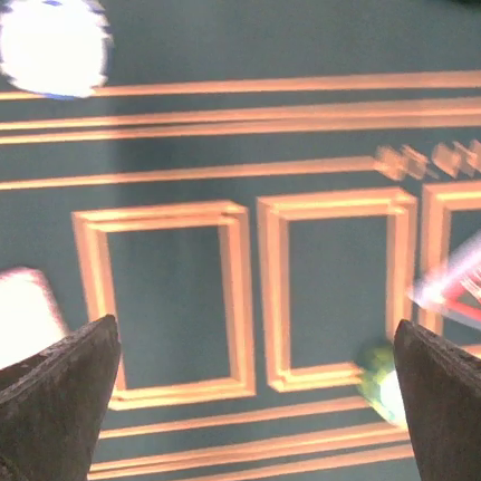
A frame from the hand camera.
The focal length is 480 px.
Tell me how far into the scene the triangular marker @ 470,290 sits, measured from the camera. Use mm. No need to be exact.
Roughly 270 millimeters.

In this wrist-cam shot, is the triangular marker @ 470,290 right of the fingers? Write 1 for yes and 0 for no.
1

